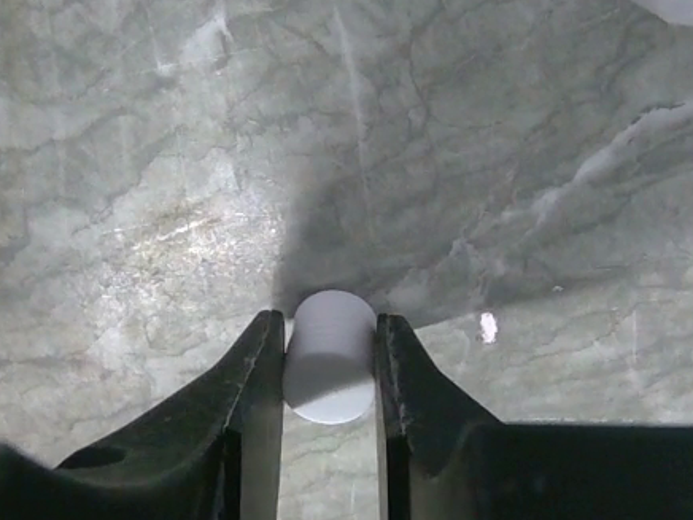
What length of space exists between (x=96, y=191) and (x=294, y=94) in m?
0.048

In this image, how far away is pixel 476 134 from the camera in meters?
0.131

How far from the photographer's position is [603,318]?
0.494 feet

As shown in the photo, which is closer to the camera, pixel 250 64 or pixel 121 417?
pixel 250 64

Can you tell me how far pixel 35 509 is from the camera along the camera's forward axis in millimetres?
43

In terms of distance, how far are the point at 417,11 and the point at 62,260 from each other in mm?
94

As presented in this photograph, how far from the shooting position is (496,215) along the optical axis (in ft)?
0.459

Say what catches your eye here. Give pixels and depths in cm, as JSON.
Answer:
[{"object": "small white cap", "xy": [331, 376], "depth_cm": 13.7}]

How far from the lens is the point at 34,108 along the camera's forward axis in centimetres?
13.7

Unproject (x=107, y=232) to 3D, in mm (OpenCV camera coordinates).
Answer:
(-52, -6, 150)

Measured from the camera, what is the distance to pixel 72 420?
0.180m

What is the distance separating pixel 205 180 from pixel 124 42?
30 mm

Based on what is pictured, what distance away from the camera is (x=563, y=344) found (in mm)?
155

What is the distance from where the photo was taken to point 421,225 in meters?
0.142

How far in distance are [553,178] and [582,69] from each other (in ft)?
0.072

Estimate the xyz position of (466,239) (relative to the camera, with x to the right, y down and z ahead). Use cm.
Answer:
(2.5, -0.4, 14.3)

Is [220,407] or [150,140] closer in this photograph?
[220,407]
